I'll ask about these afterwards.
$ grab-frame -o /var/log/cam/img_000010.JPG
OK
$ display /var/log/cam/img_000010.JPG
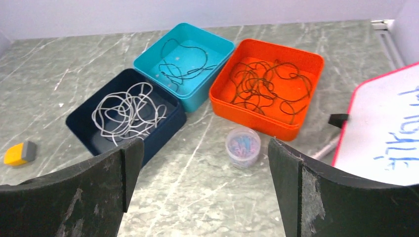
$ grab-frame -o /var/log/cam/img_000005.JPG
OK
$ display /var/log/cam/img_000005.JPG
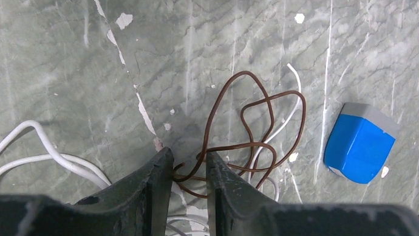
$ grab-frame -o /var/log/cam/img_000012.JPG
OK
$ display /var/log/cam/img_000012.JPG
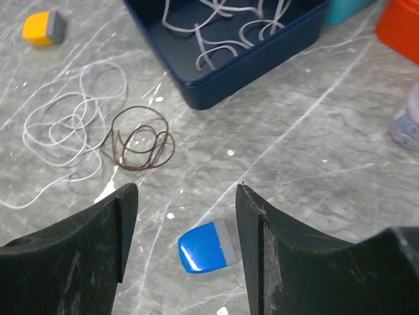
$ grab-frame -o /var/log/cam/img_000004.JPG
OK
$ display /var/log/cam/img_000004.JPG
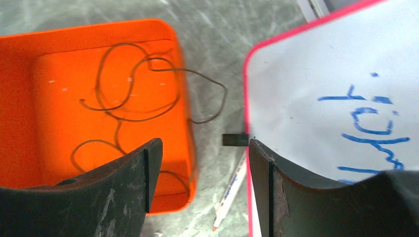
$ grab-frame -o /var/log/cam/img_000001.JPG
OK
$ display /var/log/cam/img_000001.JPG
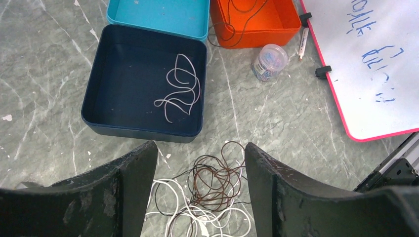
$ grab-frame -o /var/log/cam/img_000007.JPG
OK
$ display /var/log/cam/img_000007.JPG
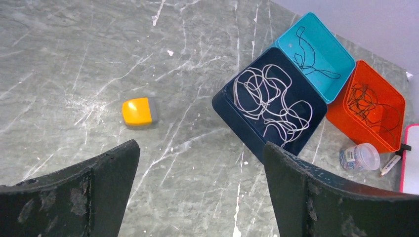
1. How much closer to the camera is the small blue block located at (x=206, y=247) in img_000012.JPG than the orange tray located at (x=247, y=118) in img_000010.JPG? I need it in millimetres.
140
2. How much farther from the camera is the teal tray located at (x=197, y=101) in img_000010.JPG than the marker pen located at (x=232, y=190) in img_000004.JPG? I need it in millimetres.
212
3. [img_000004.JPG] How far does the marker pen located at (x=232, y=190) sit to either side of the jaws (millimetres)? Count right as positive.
+28
